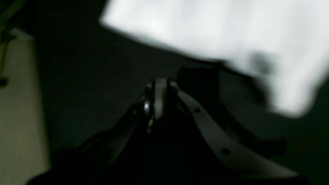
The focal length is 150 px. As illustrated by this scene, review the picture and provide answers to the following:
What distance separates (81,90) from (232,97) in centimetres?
14.8

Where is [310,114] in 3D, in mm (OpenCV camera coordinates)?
(132, 20, 136)

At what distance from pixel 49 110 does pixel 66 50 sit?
0.213 feet

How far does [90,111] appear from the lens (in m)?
0.149

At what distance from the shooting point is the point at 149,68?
0.153 m

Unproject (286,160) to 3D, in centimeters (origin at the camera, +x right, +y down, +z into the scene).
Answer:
(10.6, 5.8, 13.1)

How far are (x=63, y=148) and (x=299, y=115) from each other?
0.222 meters

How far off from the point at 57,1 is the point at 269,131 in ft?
0.859

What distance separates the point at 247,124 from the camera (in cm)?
13.8

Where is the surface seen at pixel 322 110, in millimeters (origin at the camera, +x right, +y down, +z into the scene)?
(143, 17, 136)

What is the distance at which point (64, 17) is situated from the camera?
0.558 ft

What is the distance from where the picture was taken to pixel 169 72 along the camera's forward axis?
15.1 cm

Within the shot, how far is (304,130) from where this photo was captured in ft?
0.439

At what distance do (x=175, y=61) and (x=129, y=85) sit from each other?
5.2cm

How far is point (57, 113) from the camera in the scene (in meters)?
0.151

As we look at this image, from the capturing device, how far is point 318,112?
5.34 inches

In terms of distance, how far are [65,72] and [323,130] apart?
0.252m

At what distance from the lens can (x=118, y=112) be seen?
147 millimetres
